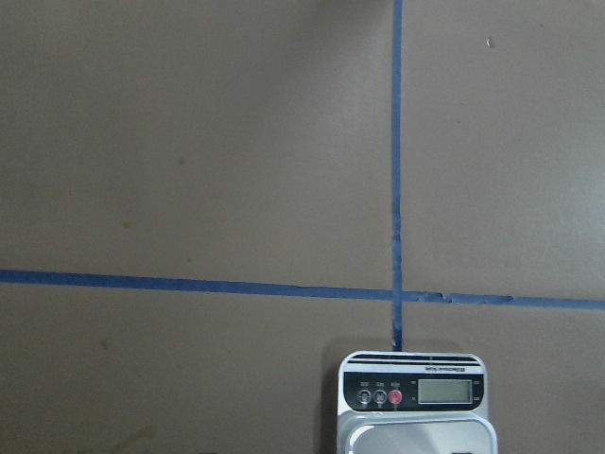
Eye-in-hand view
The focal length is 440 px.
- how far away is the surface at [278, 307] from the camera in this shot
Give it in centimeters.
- 39.8 centimeters.
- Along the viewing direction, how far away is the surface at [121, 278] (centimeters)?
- 36.8 centimeters.
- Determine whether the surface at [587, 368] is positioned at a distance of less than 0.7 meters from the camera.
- Yes.
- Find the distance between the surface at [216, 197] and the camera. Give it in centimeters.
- 39.6 centimeters.
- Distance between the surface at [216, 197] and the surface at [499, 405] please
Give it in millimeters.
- 347 millimeters.
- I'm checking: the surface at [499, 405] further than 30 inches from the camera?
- No.
